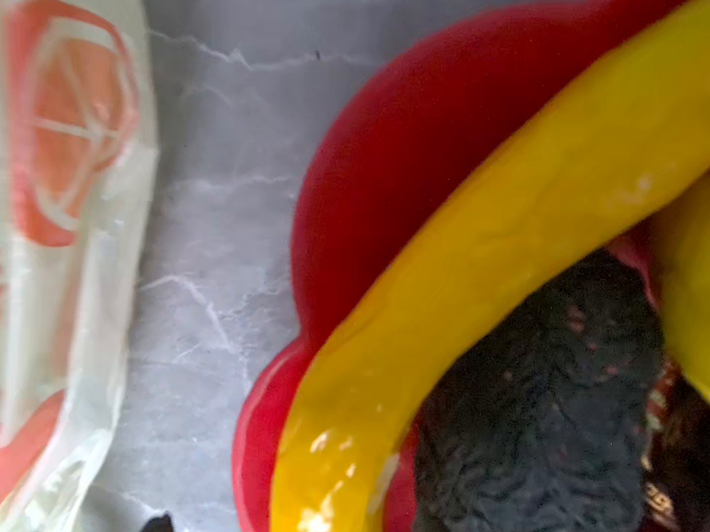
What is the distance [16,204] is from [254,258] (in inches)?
3.29

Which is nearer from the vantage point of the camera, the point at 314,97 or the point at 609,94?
the point at 609,94

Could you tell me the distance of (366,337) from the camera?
10.1cm

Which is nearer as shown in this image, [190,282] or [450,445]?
[450,445]

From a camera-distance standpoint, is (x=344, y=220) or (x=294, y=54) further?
(x=294, y=54)

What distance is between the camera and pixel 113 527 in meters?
0.21

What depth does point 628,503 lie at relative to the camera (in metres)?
0.11

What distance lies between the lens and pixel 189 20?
162mm

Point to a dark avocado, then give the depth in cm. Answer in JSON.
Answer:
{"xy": [540, 444], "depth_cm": 11.2}

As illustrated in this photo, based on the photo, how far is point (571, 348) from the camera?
4.30 inches

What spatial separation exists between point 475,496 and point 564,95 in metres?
0.08

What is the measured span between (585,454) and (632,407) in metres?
0.01

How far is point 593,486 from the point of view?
111 millimetres

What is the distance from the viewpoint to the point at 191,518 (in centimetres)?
20.2

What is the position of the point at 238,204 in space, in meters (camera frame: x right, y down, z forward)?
(-0.042, -0.021, 0.171)

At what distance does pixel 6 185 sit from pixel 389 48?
0.11 m

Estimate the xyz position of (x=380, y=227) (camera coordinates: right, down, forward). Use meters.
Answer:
(0.005, -0.009, 0.117)

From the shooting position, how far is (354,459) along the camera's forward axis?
4.09 inches
